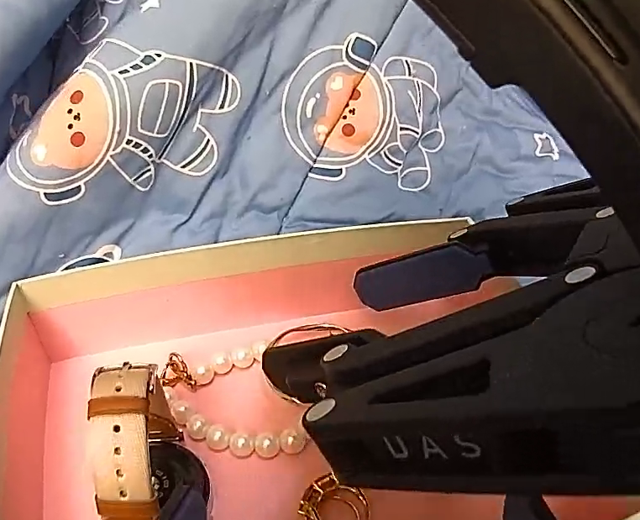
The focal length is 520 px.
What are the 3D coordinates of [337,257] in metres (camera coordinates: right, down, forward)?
(0.007, -0.001, 0.222)

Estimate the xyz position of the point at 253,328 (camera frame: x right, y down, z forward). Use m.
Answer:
(-0.030, 0.030, 0.232)

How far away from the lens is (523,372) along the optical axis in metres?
0.072

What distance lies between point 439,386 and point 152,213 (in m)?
0.204

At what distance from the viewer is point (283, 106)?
26.6 centimetres

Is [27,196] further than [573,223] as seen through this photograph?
Yes

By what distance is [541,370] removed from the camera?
0.229 feet

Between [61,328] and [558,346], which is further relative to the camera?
[61,328]

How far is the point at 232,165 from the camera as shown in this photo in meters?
0.266

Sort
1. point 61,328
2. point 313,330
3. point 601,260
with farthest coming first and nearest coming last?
point 313,330, point 61,328, point 601,260

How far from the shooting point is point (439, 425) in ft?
0.246

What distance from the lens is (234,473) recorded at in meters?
0.175

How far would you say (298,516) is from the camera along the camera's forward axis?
0.161m

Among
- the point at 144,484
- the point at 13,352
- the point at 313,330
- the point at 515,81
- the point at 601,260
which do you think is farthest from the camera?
the point at 313,330

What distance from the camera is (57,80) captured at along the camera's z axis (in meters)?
0.280

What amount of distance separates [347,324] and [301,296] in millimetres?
26

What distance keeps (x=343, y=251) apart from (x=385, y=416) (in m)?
0.139

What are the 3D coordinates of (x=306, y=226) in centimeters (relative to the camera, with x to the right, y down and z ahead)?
(-0.8, -1.8, 27.9)

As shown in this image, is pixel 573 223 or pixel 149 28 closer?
pixel 573 223

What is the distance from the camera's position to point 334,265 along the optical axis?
0.732 ft

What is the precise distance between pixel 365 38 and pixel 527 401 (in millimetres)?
251

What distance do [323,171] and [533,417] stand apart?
23.0 cm

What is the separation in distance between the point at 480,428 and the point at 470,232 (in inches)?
4.16
